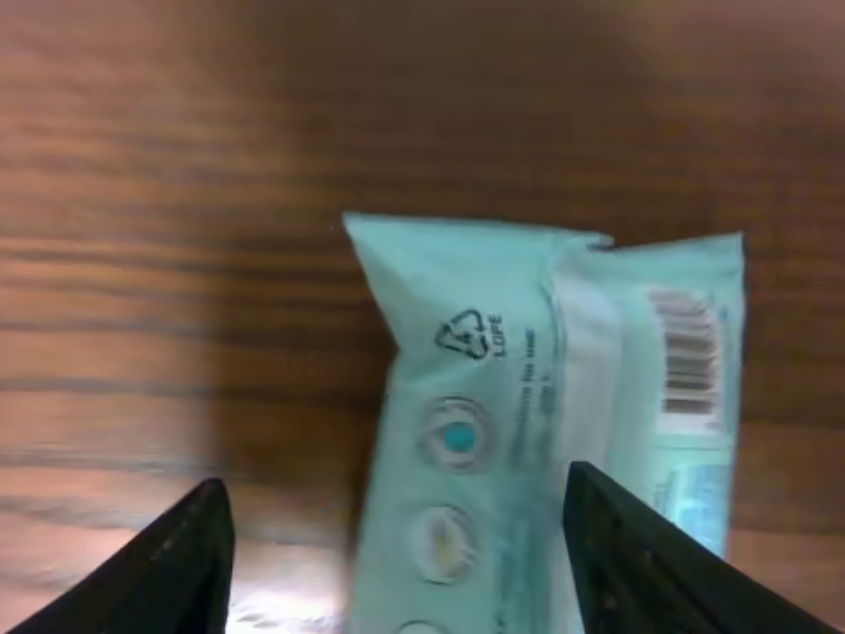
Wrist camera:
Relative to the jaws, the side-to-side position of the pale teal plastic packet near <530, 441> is 0.029 m to the right.
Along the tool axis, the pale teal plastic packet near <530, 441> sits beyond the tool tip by 0.020 m.
